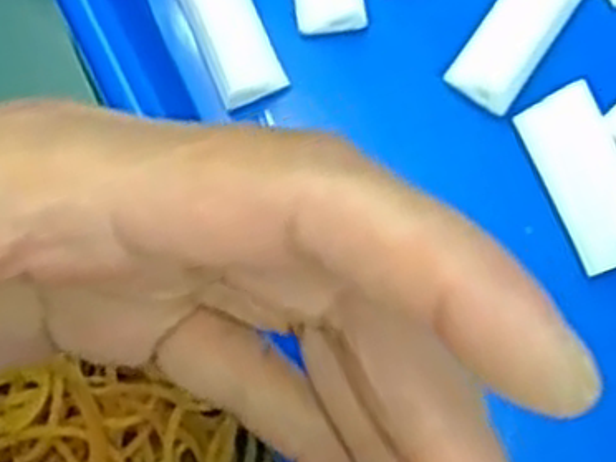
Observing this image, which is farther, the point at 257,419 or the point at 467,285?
the point at 257,419

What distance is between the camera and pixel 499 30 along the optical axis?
0.30 m

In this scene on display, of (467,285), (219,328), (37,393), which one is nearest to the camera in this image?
(467,285)

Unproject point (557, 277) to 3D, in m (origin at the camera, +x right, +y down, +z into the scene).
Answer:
(0.063, 0.012, 0.296)

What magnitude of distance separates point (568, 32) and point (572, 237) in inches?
2.20

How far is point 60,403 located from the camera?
276mm

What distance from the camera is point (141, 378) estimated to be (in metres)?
0.28

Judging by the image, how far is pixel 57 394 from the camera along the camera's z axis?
0.905 feet

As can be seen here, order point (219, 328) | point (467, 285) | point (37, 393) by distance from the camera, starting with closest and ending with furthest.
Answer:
1. point (467, 285)
2. point (219, 328)
3. point (37, 393)

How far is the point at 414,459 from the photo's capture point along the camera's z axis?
0.17 m

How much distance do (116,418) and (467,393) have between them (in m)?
0.14

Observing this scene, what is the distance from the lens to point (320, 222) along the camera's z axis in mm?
142

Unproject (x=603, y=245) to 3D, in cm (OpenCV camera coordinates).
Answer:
(7.4, 0.4, 29.4)

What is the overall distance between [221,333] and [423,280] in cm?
6.7

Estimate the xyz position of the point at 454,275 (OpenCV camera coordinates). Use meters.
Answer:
(0.017, 0.005, 0.136)

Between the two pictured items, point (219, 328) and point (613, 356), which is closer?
point (219, 328)

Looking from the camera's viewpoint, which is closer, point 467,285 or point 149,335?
point 467,285

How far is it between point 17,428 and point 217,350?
0.10 m

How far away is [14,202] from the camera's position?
149mm

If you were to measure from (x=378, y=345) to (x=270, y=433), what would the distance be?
0.122ft

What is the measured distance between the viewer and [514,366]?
0.14 m

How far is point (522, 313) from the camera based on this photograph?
0.14m

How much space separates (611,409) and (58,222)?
0.608 ft
